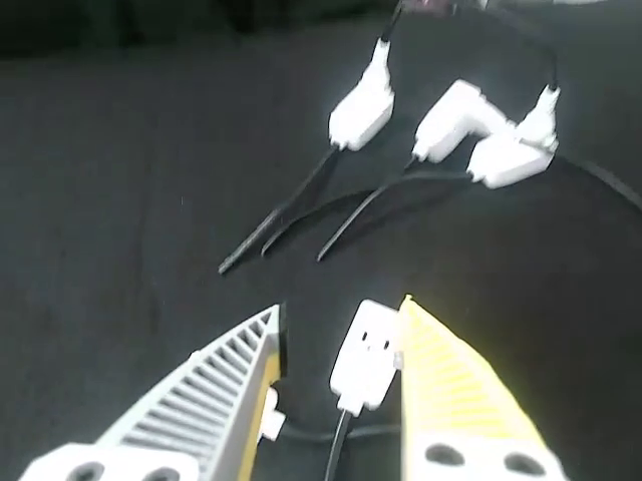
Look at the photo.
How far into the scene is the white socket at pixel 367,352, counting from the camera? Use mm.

221

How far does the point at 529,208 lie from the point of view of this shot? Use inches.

10.8

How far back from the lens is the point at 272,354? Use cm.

11.0

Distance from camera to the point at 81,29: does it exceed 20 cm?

Yes

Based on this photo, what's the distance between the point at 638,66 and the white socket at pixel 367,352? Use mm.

299

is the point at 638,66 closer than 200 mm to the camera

No

